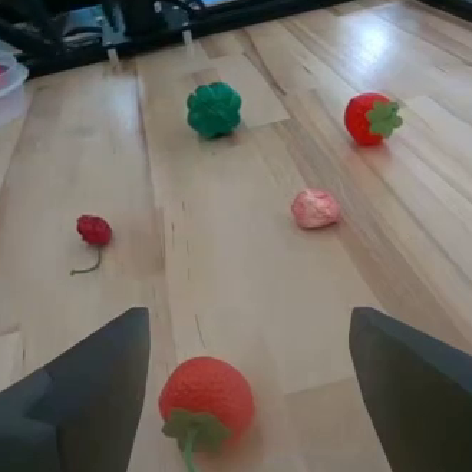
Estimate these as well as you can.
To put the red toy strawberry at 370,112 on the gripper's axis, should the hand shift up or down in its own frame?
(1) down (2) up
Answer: (2) up
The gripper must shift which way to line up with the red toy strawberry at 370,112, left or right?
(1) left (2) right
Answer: (2) right
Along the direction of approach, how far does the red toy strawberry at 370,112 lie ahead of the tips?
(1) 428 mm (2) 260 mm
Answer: (2) 260 mm
